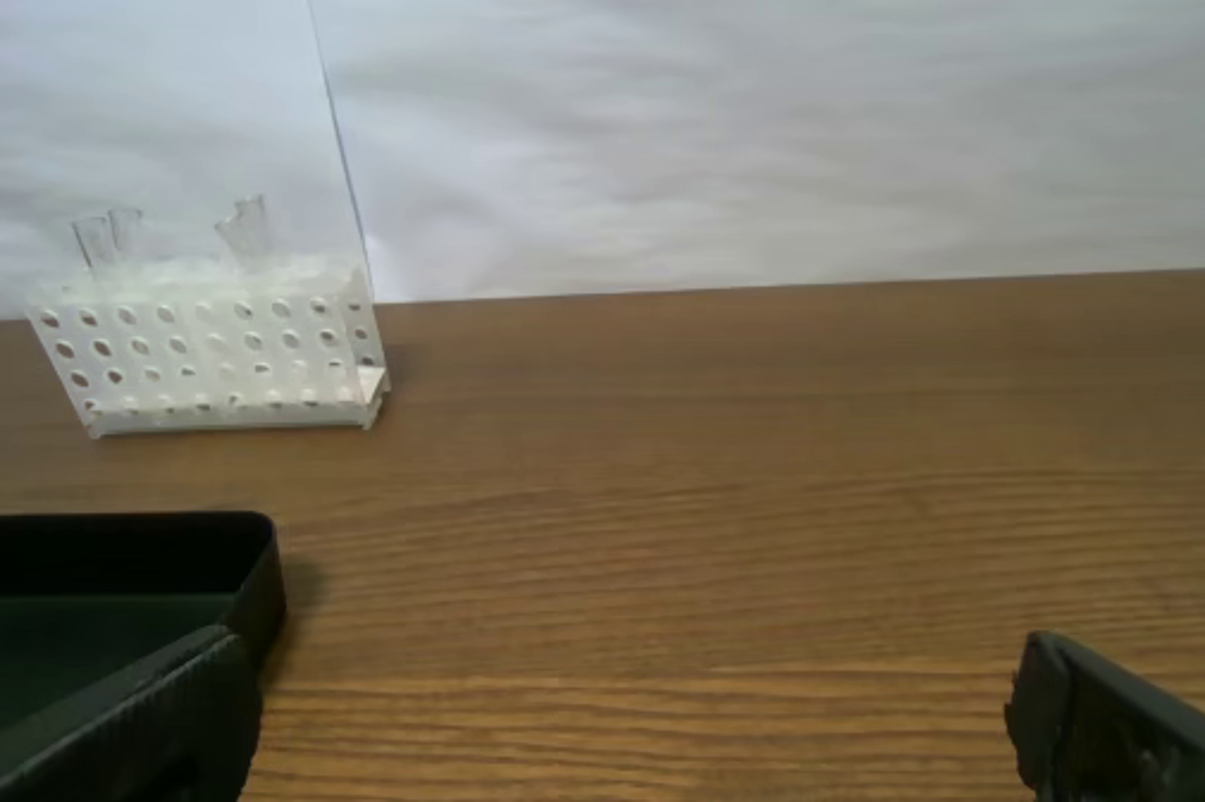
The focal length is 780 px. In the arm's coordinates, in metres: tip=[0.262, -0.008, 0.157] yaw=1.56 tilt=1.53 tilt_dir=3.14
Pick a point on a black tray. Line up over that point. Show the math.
Black tray: pixel (27, 605)
Spot straight below the gripper: below the image
Offset right in the image ~ -0.289 m
Offset up in the image ~ 0.190 m
Image right, in the arm's axes = (cos(yaw), sin(yaw)) = (cos(1.56), sin(1.56)) = (0.011, 1.000)
Image up, in the arm's axes = (-sin(yaw), cos(yaw)) = (-1.000, 0.011)
Move = offset right * image right + offset up * image up = -0.289 * (0.011, 1.000) + 0.190 * (-1.000, 0.011) = (-0.193, -0.287) m
Goal = tip + move = (0.262, -0.008) + (-0.193, -0.287) = (0.069, -0.295) m
Distance to move = sqrt((-0.193)**2 + (-0.287)**2) = 0.346 m
Lined up before moving (within 0.02 m)? 0.346 >= 0.02, so no
